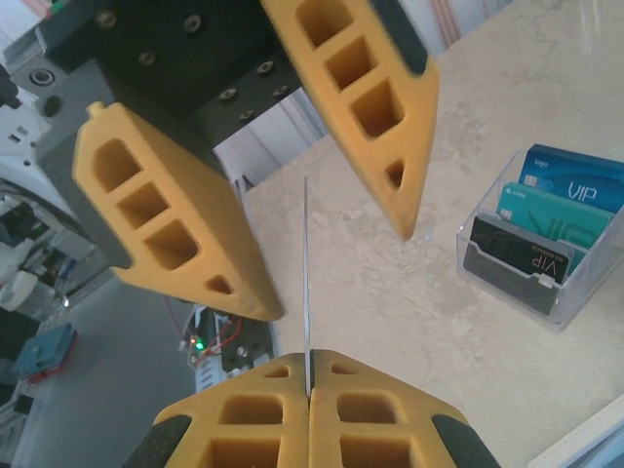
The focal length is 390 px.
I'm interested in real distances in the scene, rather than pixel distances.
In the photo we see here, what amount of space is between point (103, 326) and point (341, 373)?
0.77 metres

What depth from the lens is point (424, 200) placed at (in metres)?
0.47

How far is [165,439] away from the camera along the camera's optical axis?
0.06 meters

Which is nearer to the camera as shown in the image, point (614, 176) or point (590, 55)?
point (614, 176)

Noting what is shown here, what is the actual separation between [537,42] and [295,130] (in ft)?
1.36

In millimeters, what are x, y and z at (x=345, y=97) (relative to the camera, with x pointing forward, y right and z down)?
(85, 8, -30)

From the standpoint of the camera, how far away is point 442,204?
454mm

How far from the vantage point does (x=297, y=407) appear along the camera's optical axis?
0.07m

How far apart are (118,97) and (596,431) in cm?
33.3

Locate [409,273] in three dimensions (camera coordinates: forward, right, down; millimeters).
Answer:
(420, 110, 46)

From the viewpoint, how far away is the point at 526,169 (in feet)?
1.14

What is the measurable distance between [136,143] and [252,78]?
0.06 metres

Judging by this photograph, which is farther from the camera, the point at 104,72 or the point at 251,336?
the point at 251,336

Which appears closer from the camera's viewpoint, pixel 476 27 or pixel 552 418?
pixel 552 418

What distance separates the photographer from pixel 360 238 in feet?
1.62

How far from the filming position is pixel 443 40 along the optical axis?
708 millimetres

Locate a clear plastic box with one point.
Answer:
[541,244]

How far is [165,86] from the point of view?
4.63 inches
